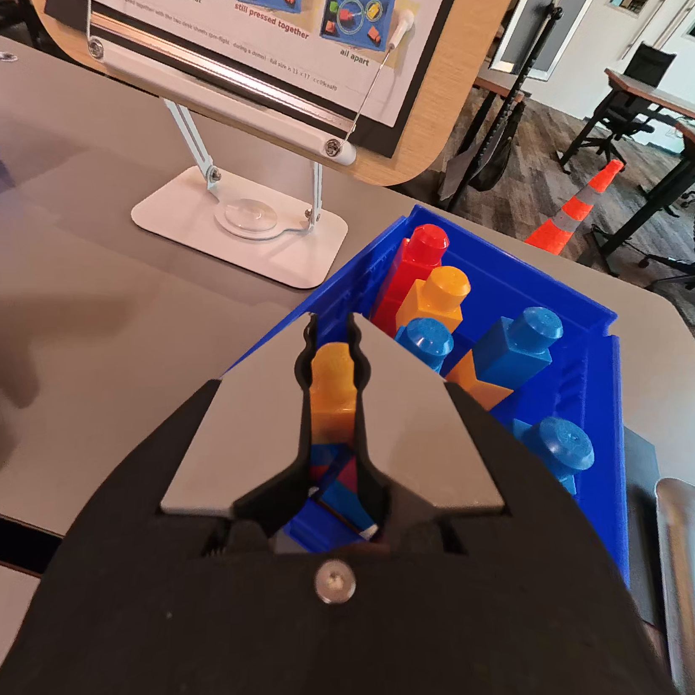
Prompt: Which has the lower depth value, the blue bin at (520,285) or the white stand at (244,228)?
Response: The blue bin is the nearer one.

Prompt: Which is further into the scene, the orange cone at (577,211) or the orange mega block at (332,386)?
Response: The farther one is the orange cone.

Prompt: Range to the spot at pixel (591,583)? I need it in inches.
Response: Roughly 2.2 inches from the viewpoint.

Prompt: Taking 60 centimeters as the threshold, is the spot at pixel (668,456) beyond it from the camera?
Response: nope

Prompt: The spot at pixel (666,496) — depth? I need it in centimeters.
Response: Estimated at 32.3 centimeters.

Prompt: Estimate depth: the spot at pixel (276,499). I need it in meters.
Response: It's 0.068 meters away.

